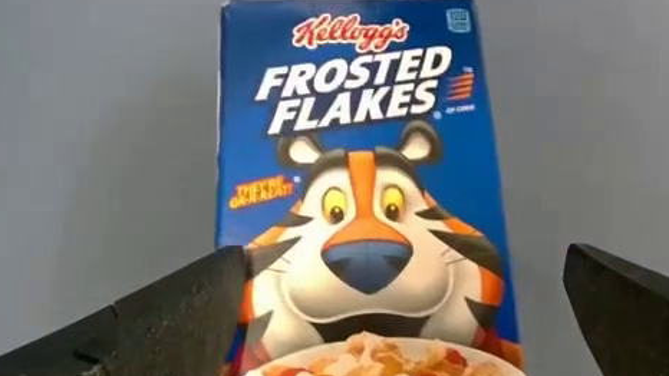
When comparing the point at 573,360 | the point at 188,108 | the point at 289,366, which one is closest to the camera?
the point at 289,366

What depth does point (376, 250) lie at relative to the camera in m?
0.106

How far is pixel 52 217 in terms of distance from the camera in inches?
6.12

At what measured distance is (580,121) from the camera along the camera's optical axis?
0.166 metres

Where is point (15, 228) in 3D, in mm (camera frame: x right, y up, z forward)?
(-101, -13, 155)

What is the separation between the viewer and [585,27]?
0.176 metres

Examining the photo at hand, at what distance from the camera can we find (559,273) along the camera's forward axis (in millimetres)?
152

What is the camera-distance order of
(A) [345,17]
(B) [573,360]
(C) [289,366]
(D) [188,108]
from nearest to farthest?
1. (C) [289,366]
2. (A) [345,17]
3. (B) [573,360]
4. (D) [188,108]

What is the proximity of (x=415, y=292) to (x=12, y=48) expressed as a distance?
0.534 feet

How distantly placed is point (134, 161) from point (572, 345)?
0.516ft

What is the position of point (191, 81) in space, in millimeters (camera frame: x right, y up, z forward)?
(-50, 38, 168)

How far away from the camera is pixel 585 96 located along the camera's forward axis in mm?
169

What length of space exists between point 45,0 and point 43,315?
0.363 ft

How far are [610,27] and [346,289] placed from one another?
0.155m

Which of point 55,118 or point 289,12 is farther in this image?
point 55,118

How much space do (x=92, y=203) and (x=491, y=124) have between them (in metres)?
0.127

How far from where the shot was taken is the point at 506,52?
6.81 inches

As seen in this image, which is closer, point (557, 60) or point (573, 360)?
point (573, 360)

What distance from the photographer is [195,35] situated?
0.566 ft

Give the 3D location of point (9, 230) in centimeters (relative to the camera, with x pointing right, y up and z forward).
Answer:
(-10.2, -1.3, 15.4)

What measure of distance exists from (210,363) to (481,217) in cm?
6.6

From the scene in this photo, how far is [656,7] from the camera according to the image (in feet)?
0.587

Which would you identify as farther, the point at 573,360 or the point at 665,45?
the point at 665,45
